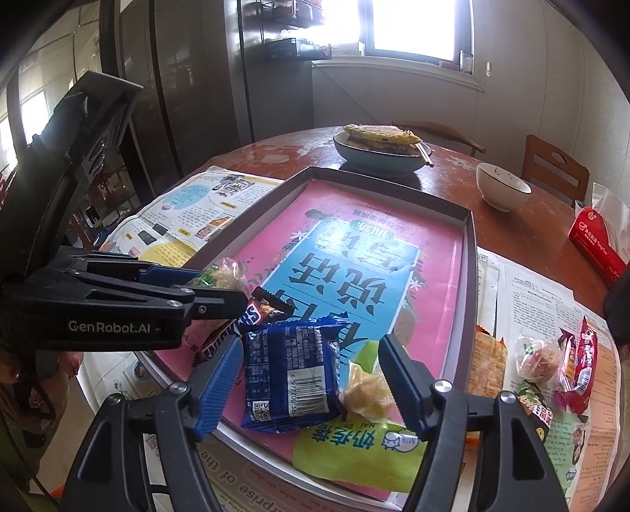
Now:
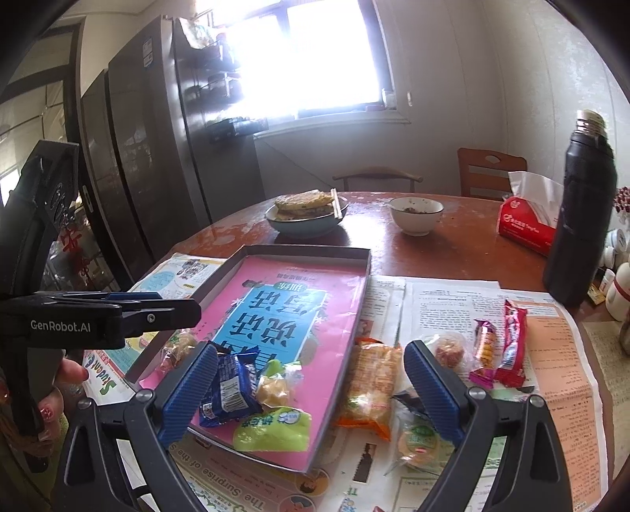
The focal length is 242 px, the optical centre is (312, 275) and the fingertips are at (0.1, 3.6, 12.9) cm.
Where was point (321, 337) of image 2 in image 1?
[418, 310]
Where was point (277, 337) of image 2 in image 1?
[361, 298]
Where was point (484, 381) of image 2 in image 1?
[562, 402]
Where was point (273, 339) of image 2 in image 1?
[355, 301]
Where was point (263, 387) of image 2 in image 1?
[361, 387]
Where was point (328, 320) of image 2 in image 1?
[426, 288]
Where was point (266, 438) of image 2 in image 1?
[361, 469]
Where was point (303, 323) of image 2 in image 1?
[395, 284]
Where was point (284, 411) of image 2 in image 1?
[392, 430]
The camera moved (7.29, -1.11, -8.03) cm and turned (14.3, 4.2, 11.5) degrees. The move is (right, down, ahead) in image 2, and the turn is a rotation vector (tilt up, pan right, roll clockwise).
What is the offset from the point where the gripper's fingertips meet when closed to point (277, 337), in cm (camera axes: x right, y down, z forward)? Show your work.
Same point in image 1: (361, 298)
Lens distortion: small
Corrected for the turn = (361, 298) rotated by (-14.3, -4.2, -11.5) degrees = (355, 351)
Disparity in x = 355 - 277 = 78 px
Pixels from centre = 355 - 312 = 43 px
Depth = (focal length · move right - pixels from centre · move ahead) / disparity = (242 · 7.29 - 43 · (-8.03)) / 78 = (1764.18 - (-345.29)) / 78 = 2109.47 / 78 = 27.0 cm
Right of the camera ≈ -4.0 cm
Down from the camera ≈ 7.1 cm
From the fingertips = (right, down, depth) - fingertips = (-4.0, 7.1, 27.0) - (0.1, 3.6, 12.9) = (-4.1, 3.5, 14.1) cm
Between the fingers? no
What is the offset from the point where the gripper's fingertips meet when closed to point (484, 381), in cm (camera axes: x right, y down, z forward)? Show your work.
Same point in image 1: (562, 402)
Lens distortion: too large to triangulate
Depth by eye ≈ 17.1 cm
Right of the camera ≈ 16.4 cm
Down from the camera ≈ 10.1 cm
From the fingertips = (right, down, depth) - fingertips = (16.4, 10.1, 17.1) - (0.1, 3.6, 12.9) = (16.3, 6.5, 4.2) cm
Between the fingers? no
